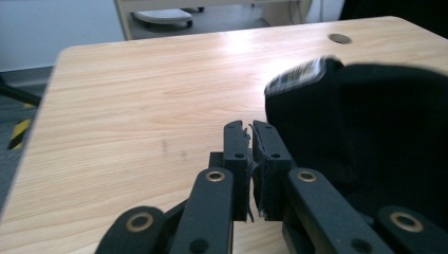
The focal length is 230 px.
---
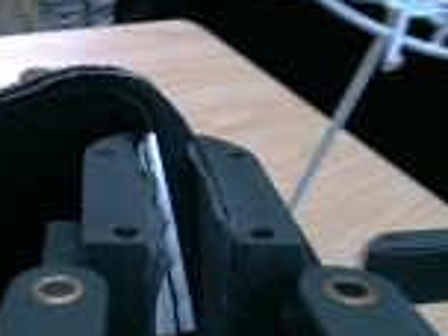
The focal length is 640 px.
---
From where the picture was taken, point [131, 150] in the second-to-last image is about 259 mm away.
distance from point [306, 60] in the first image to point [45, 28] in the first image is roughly 1234 mm
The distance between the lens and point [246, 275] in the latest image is 79 mm.
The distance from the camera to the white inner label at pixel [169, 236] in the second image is 93 mm.
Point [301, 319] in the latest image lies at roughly 72 mm from the camera.
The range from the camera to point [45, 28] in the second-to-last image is 1068 mm.
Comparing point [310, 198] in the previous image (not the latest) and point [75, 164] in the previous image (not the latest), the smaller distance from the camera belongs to point [310, 198] in the previous image (not the latest).
